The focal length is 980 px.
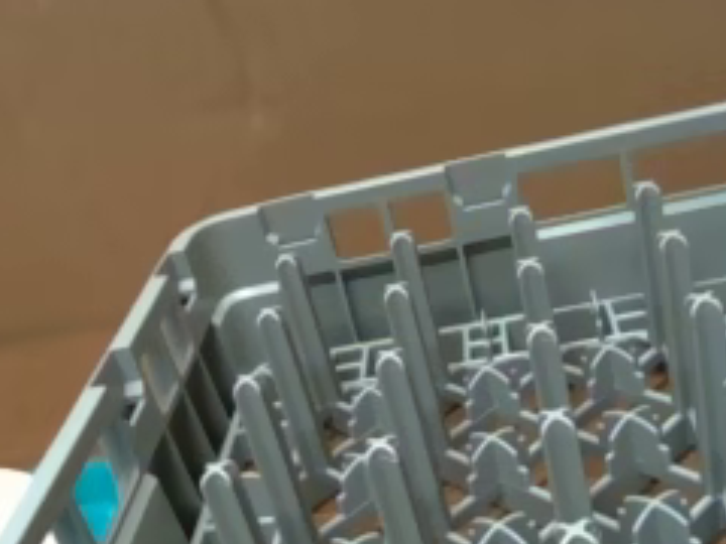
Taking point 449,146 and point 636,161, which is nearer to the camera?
point 636,161

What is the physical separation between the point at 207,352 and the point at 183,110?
8.03 inches

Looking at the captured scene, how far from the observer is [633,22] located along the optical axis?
55.4 centimetres

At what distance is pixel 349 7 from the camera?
568 millimetres

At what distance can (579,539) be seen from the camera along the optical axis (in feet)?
0.79

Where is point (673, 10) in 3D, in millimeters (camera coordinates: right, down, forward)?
(170, -143, 550)

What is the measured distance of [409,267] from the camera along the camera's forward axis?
0.45 meters

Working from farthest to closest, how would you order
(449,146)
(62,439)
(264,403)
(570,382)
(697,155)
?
(449,146)
(697,155)
(570,382)
(264,403)
(62,439)

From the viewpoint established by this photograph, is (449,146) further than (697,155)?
Yes

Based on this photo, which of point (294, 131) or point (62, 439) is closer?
point (62, 439)

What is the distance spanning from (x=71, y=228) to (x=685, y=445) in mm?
428

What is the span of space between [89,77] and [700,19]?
0.36 meters

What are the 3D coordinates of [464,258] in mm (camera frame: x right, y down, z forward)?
(50, -6, 492)

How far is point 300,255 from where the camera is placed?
1.621 ft

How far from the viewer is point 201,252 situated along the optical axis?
48.3 cm

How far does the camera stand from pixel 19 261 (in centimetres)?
66.9

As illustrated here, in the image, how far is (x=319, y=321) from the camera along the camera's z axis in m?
0.48

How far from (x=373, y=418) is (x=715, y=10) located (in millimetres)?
299

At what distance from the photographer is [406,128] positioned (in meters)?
0.60

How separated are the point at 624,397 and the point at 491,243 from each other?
107 mm

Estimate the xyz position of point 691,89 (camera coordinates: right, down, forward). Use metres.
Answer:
(0.185, -0.103, 0.566)

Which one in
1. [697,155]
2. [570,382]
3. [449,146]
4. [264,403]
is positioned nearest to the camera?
[264,403]
